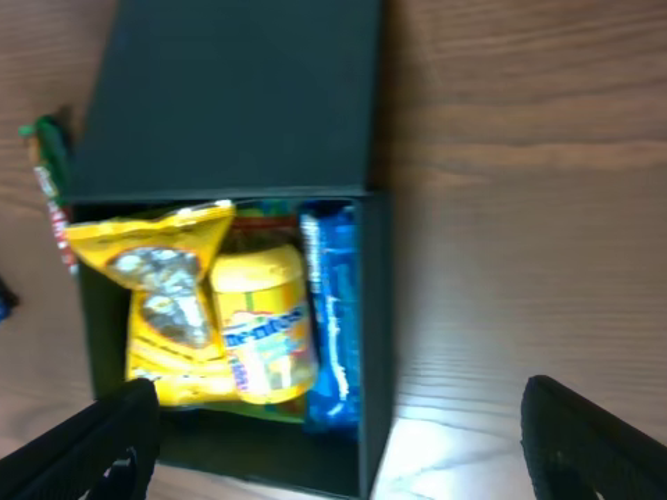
Query: Quick one: fingertip distance to the yellow snack bag at <150, 254>? I need it in cm.
Result: 22.4
Query: Verify: TCP axis passes within 4cm of the blue packet at <327, 217>. (Y/N)
Result: Y
Query: Are you pointing at the dark teal-green matte box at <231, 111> closely enough that the miss is under 4cm? (Y/N)
Result: N
